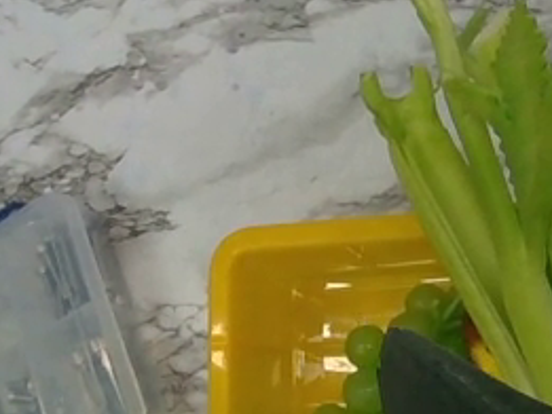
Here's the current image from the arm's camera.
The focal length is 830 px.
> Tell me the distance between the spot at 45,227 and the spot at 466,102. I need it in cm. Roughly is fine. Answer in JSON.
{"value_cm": 25}
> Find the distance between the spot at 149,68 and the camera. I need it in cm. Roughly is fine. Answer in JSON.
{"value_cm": 48}
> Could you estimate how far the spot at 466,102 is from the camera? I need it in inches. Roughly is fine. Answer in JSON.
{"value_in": 10}
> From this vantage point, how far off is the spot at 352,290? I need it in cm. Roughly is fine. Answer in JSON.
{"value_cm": 39}
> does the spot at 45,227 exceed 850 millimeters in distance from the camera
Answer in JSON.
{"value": false}
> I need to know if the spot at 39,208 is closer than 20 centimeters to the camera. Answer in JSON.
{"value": false}
